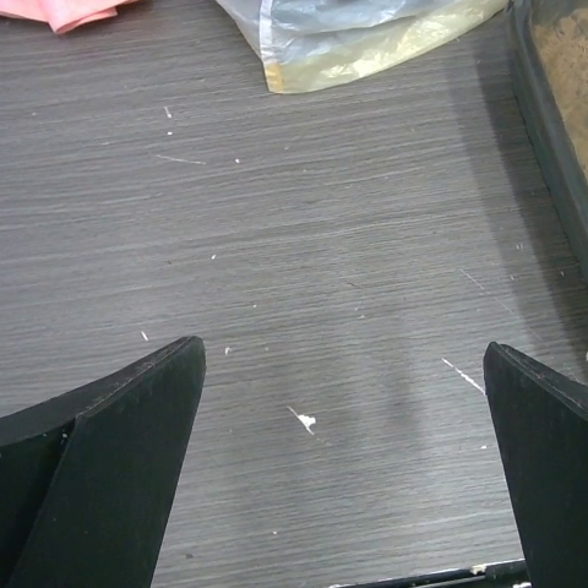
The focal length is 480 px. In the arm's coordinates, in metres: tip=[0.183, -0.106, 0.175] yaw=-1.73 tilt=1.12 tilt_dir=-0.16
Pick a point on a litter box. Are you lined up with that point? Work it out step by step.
Litter box: pixel (571, 64)
Where the gripper would land if lowered vertically: (342, 383)
Offset right in the picture ≈ 0.124 m
Offset up in the picture ≈ 0.171 m
Picture right, in the arm's axes = (cos(yaw), sin(yaw)) = (cos(-1.73), sin(-1.73)) = (-0.159, -0.987)
Picture up, in the arm's axes = (-sin(yaw), cos(yaw)) = (0.987, -0.159)
Move = offset right × picture right + offset up × picture up = 0.124 × (-0.159, -0.987) + 0.171 × (0.987, -0.159) = (0.149, -0.150) m
New position = tip + move = (0.183, -0.106) + (0.149, -0.150) = (0.332, -0.256) m
Distance to move = √(0.149² + (-0.150)²) = 0.211 m
Lined up (within 0.02 m)? 0.211 ≥ 0.02, so no
